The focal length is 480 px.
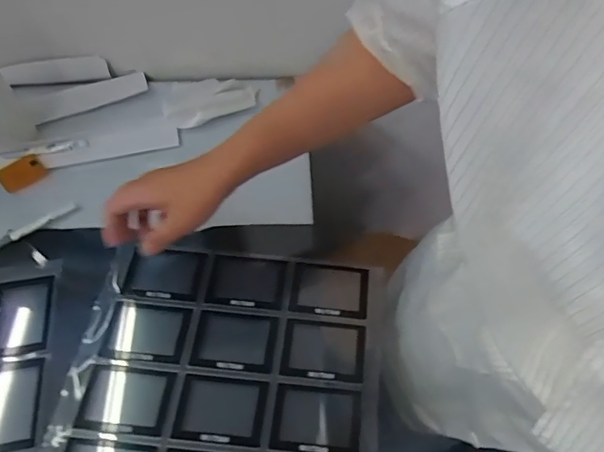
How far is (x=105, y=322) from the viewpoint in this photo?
1.715 ft

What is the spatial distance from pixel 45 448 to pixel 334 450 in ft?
0.88

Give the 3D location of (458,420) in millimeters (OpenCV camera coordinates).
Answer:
(164, 203, 493)

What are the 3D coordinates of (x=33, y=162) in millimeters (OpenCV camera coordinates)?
(-342, -82, 636)

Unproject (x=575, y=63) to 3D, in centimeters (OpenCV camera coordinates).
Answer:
(10.7, -6.3, 18.0)

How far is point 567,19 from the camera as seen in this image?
17.2 centimetres

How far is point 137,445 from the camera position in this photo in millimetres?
461

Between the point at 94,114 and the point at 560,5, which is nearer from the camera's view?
the point at 560,5

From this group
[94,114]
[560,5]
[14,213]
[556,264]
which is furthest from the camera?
[94,114]

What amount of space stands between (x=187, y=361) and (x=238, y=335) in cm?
5.6

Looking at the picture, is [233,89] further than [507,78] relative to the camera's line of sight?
Yes

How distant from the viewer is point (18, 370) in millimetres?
500

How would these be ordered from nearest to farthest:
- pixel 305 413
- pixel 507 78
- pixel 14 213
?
pixel 507 78 < pixel 305 413 < pixel 14 213

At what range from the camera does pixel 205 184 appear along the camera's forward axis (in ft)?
1.45

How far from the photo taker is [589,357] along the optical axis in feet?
0.72

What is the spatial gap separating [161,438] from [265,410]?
0.325 ft

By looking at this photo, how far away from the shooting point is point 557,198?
206 mm

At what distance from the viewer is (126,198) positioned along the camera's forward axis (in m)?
0.45

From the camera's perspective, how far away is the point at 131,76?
0.72 metres

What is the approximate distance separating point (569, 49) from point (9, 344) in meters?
0.56

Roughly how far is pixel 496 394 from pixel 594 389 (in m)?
0.17

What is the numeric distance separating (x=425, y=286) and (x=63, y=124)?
53.5cm

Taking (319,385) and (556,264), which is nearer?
(556,264)
